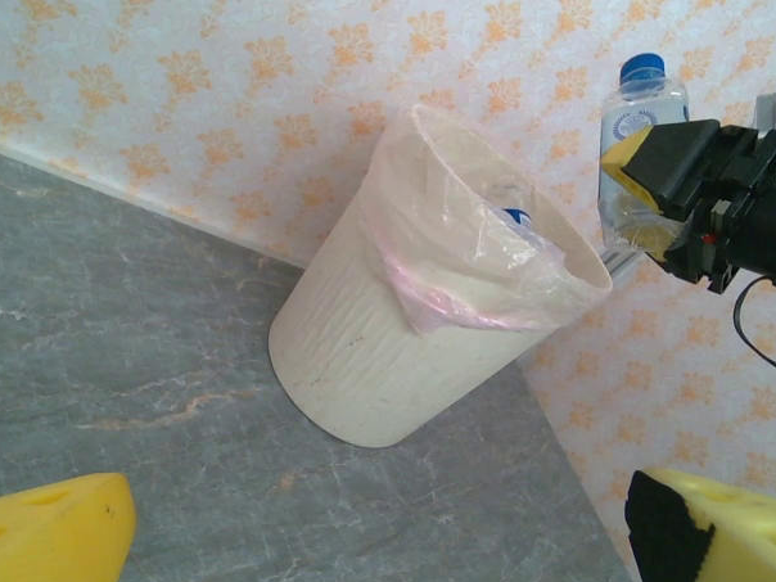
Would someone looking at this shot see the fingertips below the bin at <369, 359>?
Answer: Yes.
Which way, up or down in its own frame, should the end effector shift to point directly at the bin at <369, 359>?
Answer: Down.
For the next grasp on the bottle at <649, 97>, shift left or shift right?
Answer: Right.
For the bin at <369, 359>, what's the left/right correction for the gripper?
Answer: Left 7 mm.
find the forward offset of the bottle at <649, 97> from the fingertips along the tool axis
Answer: 359 mm.
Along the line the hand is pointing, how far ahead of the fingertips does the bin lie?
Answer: 345 mm.
